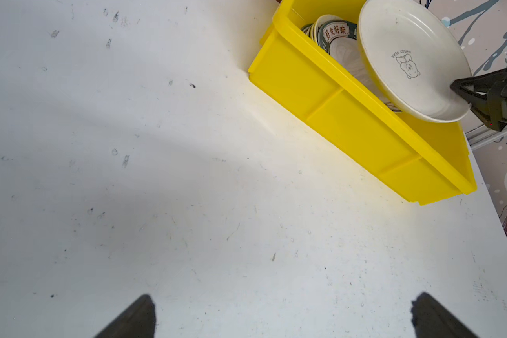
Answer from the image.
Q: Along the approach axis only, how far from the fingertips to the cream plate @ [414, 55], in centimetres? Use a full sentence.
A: To be level with the cream plate @ [414, 55], the gripper must still advance 35.6cm.
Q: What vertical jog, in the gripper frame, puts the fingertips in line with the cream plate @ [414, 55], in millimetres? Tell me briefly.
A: Move the gripper 34mm up.
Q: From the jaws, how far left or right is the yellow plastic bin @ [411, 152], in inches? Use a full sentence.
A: Lining my fingers up with the yellow plastic bin @ [411, 152] takes a sideways move of 7.1in right.
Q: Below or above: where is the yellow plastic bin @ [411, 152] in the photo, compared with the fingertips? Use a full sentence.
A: The yellow plastic bin @ [411, 152] appears above the fingertips in the photo.
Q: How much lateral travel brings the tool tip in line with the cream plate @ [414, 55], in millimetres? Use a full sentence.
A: The arm's lateral step to align the jaws with the cream plate @ [414, 55] is 203mm right.
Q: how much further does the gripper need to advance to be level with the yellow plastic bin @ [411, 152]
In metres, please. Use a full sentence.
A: Looking down the gripper's axis, the fingertips are behind the yellow plastic bin @ [411, 152] by 0.261m.
